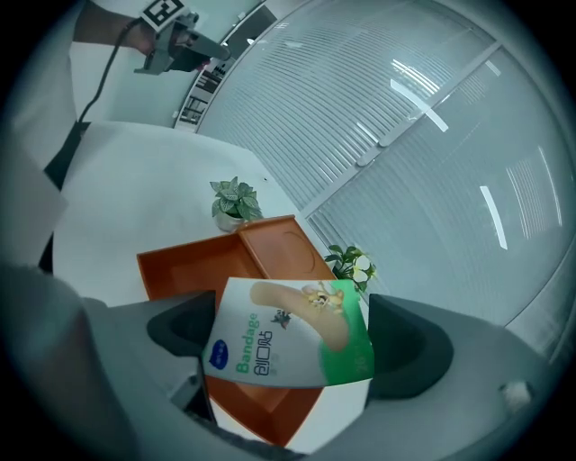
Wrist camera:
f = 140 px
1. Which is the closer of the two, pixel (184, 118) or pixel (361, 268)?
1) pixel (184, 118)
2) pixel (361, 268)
2
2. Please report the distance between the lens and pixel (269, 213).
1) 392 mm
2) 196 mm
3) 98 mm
1
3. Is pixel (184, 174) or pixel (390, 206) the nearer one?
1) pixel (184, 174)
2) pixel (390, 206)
1
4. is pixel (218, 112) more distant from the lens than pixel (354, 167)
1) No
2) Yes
2
